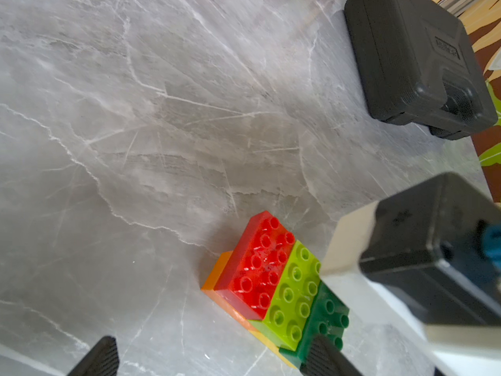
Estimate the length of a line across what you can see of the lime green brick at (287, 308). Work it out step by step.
Physical span: about 6.4 cm
Edges: (270, 339), (317, 258)
Span in pixels = sqrt((317 - 270)^2 + (339 - 258)^2) = 94 px
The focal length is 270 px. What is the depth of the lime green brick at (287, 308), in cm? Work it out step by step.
Depth = focal length * physical span / span in pixels = 270 * 6.4 / 94 = 18.4 cm
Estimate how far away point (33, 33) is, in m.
0.188
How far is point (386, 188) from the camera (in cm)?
34.0
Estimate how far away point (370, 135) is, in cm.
35.4
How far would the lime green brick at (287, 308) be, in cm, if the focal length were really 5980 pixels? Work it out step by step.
Depth = focal length * physical span / span in pixels = 5980 * 6.4 / 94 = 407.1 cm
